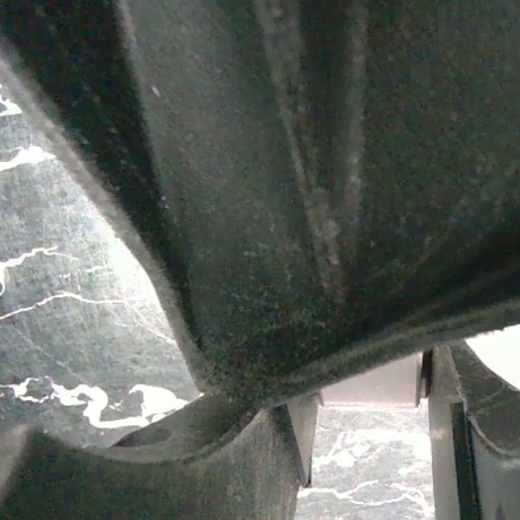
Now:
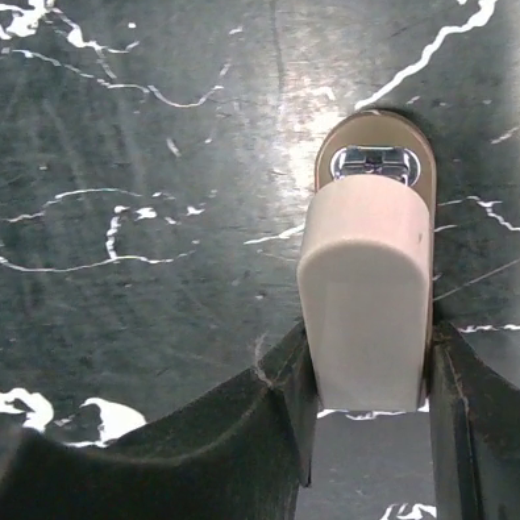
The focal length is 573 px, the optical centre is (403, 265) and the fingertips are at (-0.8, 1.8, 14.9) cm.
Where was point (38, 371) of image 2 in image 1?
[100, 371]
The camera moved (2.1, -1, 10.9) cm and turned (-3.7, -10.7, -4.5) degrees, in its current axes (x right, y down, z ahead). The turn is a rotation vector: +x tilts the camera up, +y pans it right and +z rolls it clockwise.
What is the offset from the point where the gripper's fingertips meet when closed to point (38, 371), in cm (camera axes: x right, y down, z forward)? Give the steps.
In image 1: (100, 371)
Lens distortion: small
Corrected for the turn = (100, 371) rotated by (3.7, 10.7, 4.5) degrees = (223, 309)
Disparity in x = 223 - 38 = 185 px
Pixels from centre = 223 - 403 = -180 px
Depth = (focal length * move right - pixels from centre * move ahead) / disparity = (573 * 2.1 - (-180) * 10.9) / 185 = (1203.3 - (-1962)) / 185 = 3165.3 / 185 = 17.1 cm
Right of the camera = (x - centre x) * depth / focal length = (38 - 403) * 17.1 / 573 = -10.9 cm
Down from the camera = (y - centre y) * depth / focal length = (371 - 265) * 17.1 / 573 = 3.2 cm
Offset = (right, down, depth) - fingertips = (-10.9, 3.2, 17.1) - (-0.8, 1.8, 14.9) = (-10.1, 1.4, 2.2) cm
Would the fingertips close on that exact spot? no
